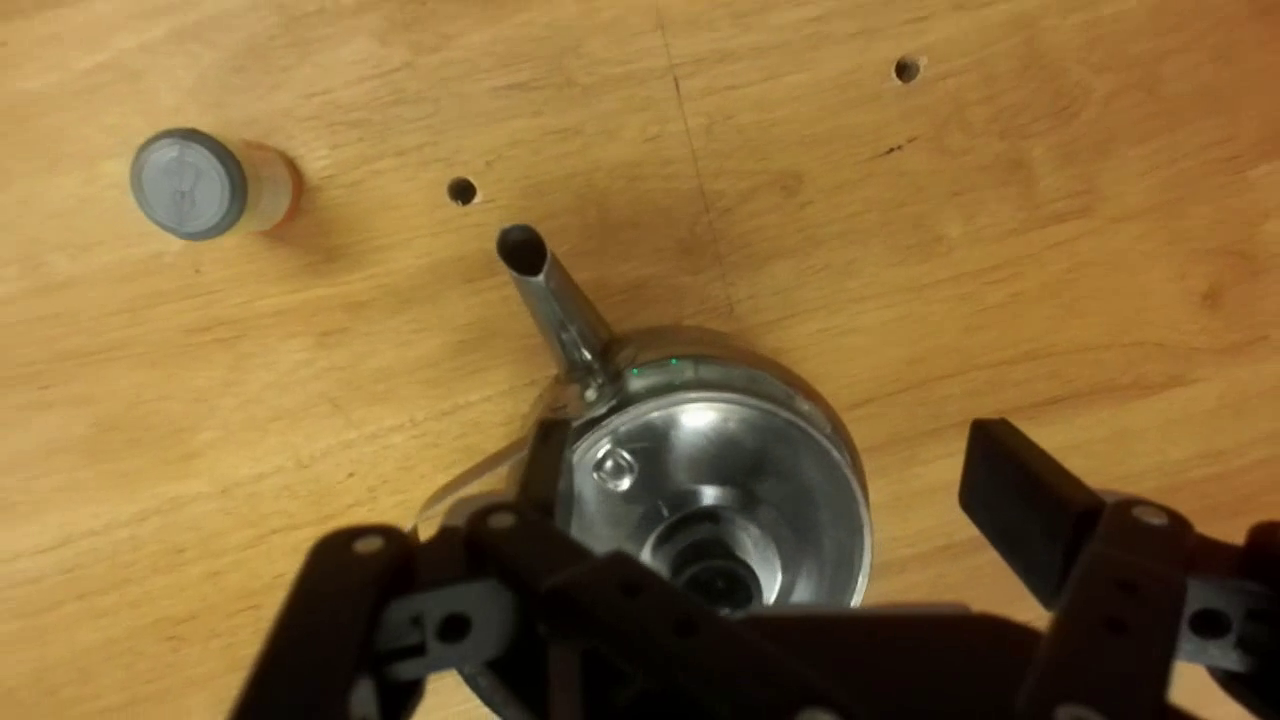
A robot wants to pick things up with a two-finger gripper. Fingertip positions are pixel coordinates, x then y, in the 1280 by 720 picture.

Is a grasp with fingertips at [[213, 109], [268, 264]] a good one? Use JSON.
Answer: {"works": true}

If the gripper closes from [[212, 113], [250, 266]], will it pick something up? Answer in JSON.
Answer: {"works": true}

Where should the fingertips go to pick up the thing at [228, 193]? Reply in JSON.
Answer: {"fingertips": [[231, 101], [239, 274]]}

